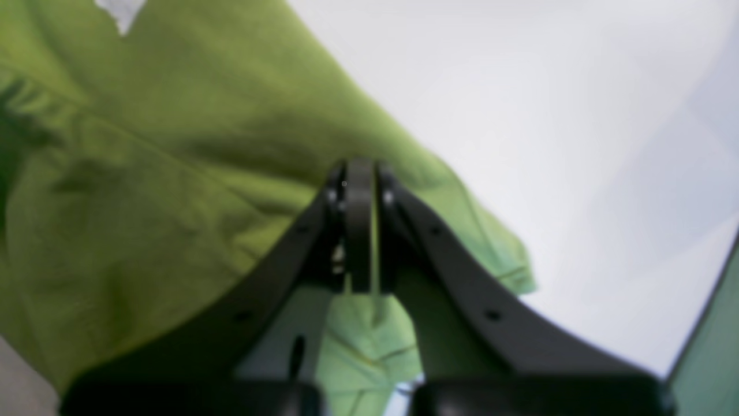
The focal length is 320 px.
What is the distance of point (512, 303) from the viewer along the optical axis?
0.203 feet

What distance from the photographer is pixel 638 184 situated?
21.2 cm

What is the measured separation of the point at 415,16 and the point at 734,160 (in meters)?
0.277

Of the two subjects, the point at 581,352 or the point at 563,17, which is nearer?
the point at 581,352

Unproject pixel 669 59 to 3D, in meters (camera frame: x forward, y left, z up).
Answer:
(0.210, -0.202, 0.100)

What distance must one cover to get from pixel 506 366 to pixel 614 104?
222 mm

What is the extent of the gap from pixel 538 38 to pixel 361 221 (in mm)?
162

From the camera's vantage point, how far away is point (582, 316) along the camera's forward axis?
0.681ft

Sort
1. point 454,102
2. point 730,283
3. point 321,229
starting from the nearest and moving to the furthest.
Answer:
point 321,229 < point 454,102 < point 730,283

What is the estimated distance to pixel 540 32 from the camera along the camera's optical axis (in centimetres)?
17.8

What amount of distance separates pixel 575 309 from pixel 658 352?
0.308 feet

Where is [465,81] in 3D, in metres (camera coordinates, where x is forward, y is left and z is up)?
(0.168, -0.050, 0.067)

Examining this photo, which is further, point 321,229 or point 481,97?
point 481,97

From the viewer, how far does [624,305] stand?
0.713 ft

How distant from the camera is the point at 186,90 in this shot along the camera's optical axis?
122 mm

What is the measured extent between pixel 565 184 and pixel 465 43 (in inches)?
4.14

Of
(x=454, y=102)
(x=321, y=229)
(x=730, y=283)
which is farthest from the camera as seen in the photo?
(x=730, y=283)

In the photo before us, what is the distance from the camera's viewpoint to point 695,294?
23.8 cm

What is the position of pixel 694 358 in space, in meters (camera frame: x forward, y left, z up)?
(0.230, -0.240, -0.111)

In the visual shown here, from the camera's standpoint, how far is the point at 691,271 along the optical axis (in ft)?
0.768

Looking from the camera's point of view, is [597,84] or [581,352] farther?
[597,84]

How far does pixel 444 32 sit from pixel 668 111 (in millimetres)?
177

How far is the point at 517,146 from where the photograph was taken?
0.597ft
